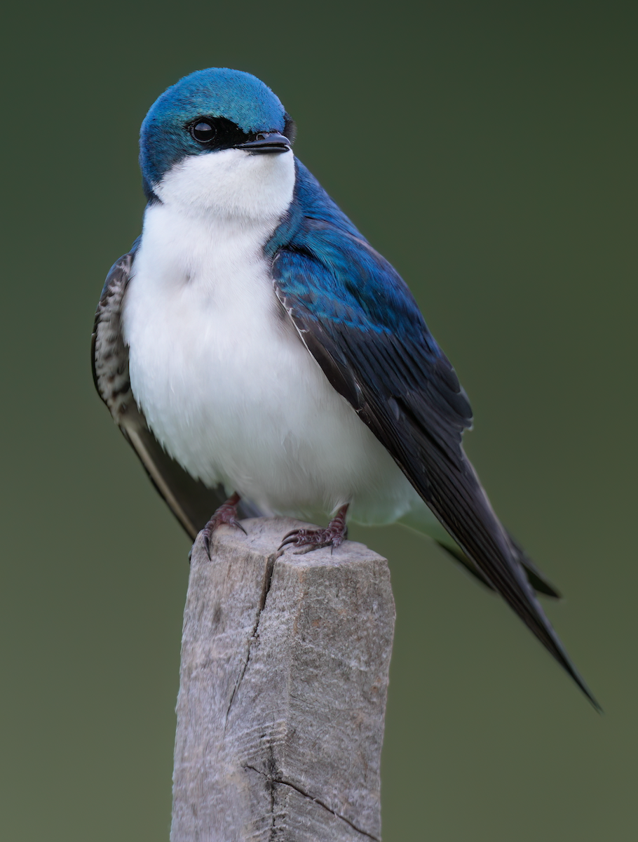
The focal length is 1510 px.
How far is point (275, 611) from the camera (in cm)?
22.8
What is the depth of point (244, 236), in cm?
26.6
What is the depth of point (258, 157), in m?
0.26
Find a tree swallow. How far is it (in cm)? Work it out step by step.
Location: (284, 351)
Edge pixels: (143, 123), (592, 699)
Size in pixels = √((592 - 143)² + (699 - 123)²) = 730 px
Physical size ≈ 13.0 cm
Distance = focal length · physical size / size in pixels = 1510 · 13.0 / 730 = 26.9 cm
